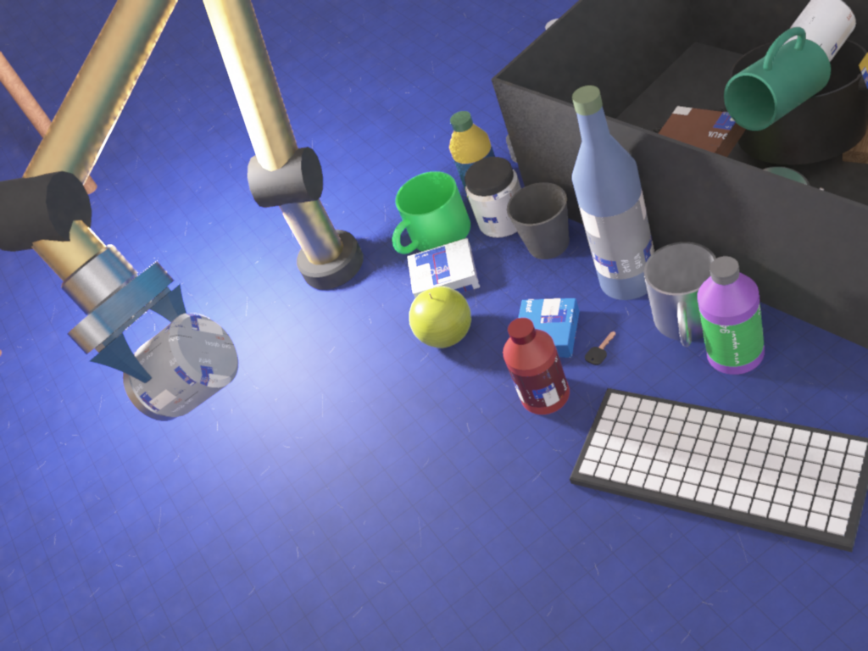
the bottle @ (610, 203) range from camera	120cm
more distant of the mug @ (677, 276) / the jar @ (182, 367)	The mug
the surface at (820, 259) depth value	112cm
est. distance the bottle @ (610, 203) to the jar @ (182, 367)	52cm
